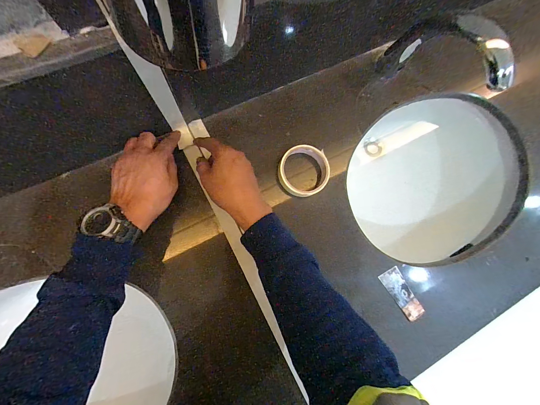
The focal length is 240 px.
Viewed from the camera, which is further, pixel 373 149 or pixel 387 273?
pixel 373 149

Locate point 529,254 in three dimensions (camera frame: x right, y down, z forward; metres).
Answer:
(0.526, 0.105, 0.496)

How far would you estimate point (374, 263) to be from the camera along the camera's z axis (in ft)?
1.47

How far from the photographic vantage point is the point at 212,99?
427 mm

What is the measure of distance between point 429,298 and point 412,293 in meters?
0.04

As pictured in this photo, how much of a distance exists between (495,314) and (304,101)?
0.55 m

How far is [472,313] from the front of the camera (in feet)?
1.53

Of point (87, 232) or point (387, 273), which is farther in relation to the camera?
point (387, 273)

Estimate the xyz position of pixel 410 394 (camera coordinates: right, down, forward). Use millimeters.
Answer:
(140, 191, 244)

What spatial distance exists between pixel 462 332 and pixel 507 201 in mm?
310

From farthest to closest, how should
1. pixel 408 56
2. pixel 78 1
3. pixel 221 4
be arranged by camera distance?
1. pixel 408 56
2. pixel 221 4
3. pixel 78 1

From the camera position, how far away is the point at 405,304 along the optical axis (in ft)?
1.45

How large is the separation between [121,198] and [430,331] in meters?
0.54

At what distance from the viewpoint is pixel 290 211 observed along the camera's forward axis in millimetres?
487

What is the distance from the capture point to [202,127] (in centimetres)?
42.8

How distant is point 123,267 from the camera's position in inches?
12.48

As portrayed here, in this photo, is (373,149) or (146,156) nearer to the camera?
(146,156)

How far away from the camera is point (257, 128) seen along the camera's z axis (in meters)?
0.47

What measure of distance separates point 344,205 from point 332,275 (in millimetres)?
134

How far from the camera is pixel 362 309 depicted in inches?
17.31

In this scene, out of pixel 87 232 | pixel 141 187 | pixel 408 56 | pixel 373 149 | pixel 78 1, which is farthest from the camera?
pixel 373 149

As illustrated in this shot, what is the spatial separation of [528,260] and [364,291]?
34.6cm

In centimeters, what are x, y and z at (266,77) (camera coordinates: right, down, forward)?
(-0.7, -22.6, 43.9)
